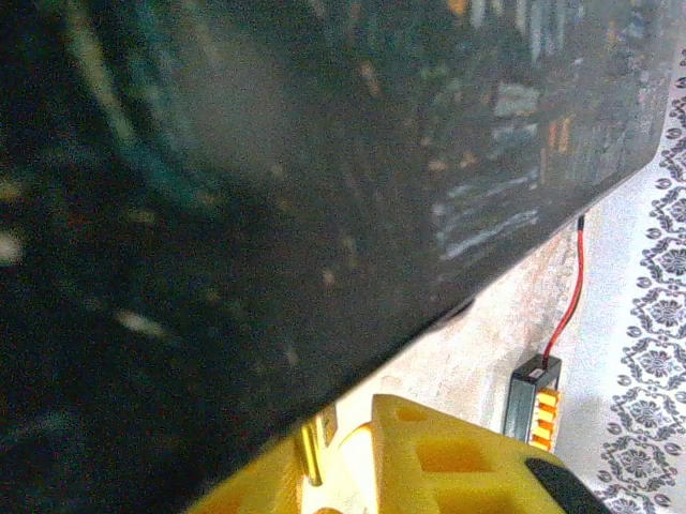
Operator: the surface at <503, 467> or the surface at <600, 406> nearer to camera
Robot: The surface at <503, 467>
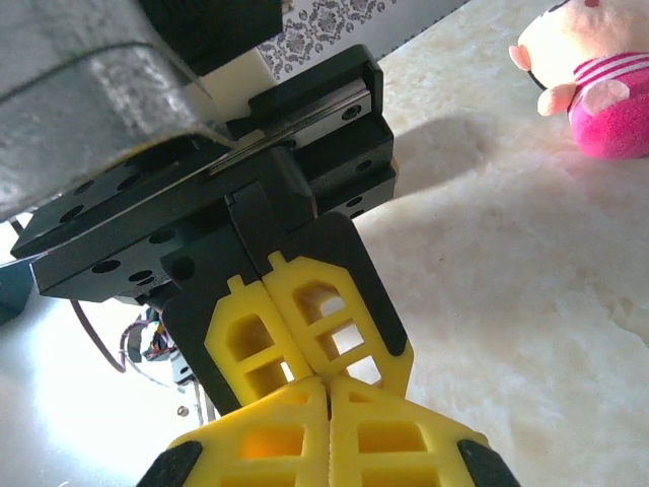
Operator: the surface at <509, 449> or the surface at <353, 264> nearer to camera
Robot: The surface at <353, 264>
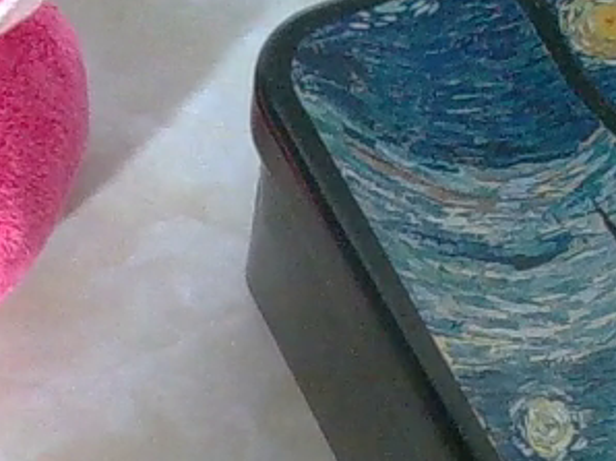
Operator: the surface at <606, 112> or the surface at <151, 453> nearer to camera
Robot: The surface at <606, 112>
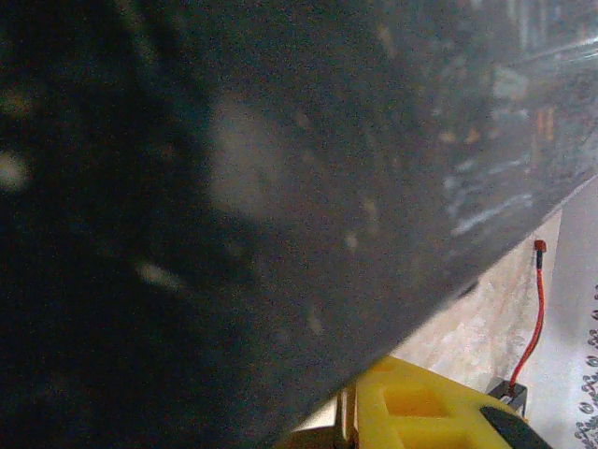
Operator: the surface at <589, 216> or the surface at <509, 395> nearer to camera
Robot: The surface at <509, 395>
